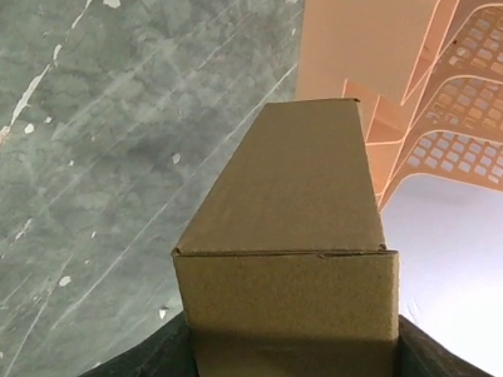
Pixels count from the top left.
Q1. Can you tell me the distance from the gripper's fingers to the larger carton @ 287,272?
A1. 4.3 cm.

